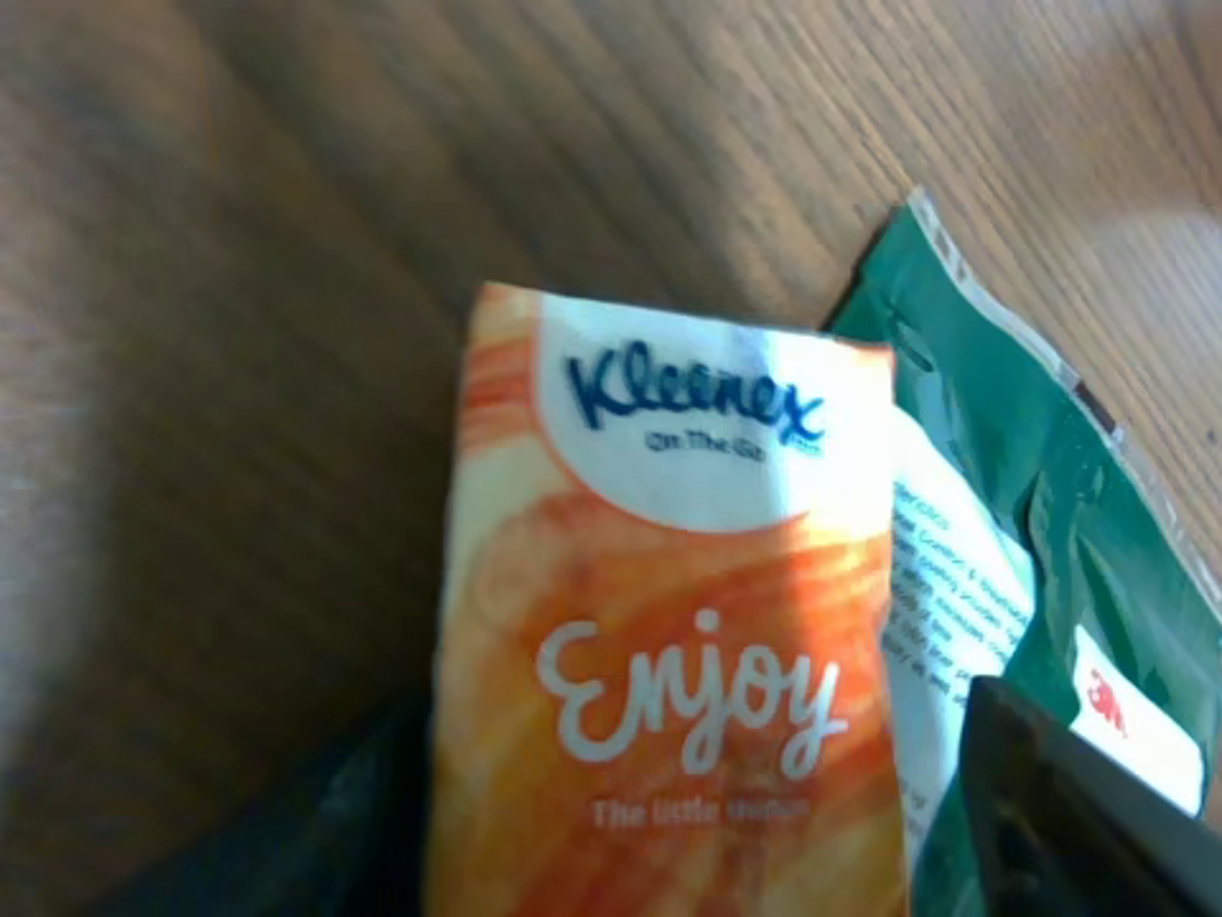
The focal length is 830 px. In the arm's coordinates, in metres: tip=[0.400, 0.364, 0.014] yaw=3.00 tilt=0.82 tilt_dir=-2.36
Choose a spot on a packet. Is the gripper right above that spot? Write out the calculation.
Packet: at (668, 767)
Where the gripper would land: (678, 758)
Gap right in the picture ≈ -0.012 m
Gap up in the picture ≈ 0.002 m
Picture right, in the arm's axes = (cos(yaw), sin(yaw)) = (cos(3.00), sin(3.00)) = (-0.990, 0.141)
Picture up, in the arm's axes = (-sin(yaw), cos(yaw)) = (-0.141, -0.990)
Move = gap right × picture right + gap up × picture up = -0.012 × (-0.990, 0.141) + 0.002 × (-0.141, -0.990) = (0.012, -0.004) m
Target = tip + move = (0.400, 0.364) + (0.012, -0.004) = (0.412, 0.360) m
Distance to move = √(0.012² + (-0.004)²) = 0.013 m
Lined up (within 0.02 m)? 0.013 < 0.02, so yes
